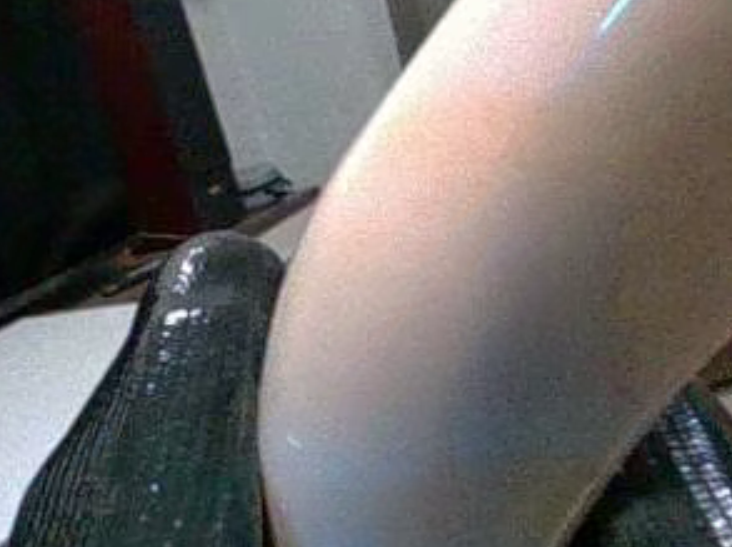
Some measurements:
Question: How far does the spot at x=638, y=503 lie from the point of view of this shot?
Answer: 6.3 centimeters

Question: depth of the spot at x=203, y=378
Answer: 6.7 centimeters

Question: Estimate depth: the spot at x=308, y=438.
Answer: 6.2 centimeters

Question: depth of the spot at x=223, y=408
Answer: 6.5 centimeters

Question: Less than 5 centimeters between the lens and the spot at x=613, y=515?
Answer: no

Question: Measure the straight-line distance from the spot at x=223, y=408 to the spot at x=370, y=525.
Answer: 1.2 centimeters

